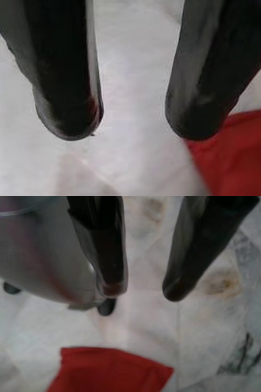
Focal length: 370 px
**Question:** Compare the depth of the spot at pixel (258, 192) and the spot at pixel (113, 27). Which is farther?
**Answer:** spot at pixel (113, 27)

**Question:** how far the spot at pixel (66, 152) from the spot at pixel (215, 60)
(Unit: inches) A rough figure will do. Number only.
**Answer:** 23

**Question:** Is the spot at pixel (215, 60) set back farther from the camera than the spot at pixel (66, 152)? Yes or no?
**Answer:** No

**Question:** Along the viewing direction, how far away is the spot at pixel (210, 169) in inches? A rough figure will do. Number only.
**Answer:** 24

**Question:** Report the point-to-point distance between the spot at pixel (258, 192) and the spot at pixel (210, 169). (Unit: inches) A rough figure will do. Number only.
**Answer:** 5

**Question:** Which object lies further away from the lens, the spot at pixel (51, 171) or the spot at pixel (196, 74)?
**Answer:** spot at pixel (51, 171)

